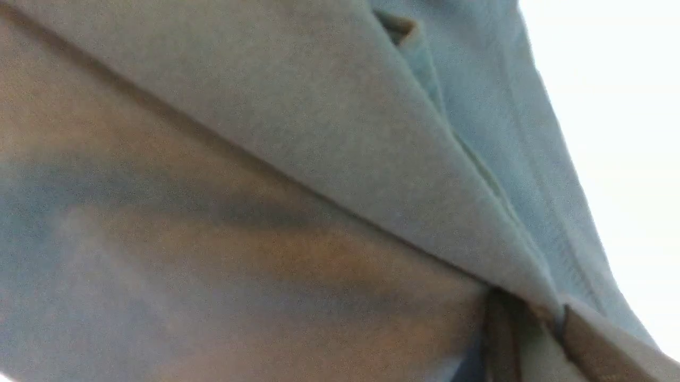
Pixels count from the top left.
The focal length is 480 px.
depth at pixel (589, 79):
19.7 cm
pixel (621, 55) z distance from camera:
19.8 cm
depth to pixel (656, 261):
20.6 cm
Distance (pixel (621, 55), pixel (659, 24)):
2.2 cm
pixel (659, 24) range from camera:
20.0 cm
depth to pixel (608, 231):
20.1 cm
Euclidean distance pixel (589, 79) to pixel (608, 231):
6.3 cm
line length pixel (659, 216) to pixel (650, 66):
6.3 cm
